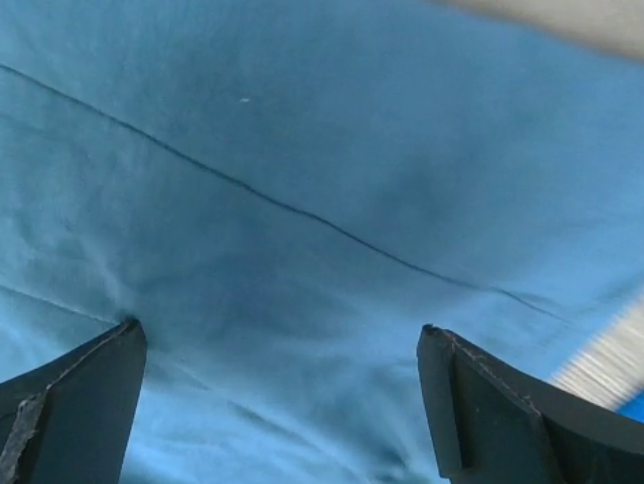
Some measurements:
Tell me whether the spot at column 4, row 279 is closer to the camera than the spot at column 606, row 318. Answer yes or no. Yes.
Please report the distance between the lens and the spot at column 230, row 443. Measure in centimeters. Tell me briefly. Estimated at 18.8cm.
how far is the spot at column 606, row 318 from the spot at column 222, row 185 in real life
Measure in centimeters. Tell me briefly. Approximately 14.5cm.
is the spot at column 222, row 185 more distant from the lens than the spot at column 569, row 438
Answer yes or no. Yes.
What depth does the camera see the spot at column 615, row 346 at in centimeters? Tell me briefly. Roughly 20.4cm.
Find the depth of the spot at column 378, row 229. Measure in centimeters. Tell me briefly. Close to 15.9cm.
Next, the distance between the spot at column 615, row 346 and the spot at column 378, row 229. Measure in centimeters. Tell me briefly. Around 11.3cm.
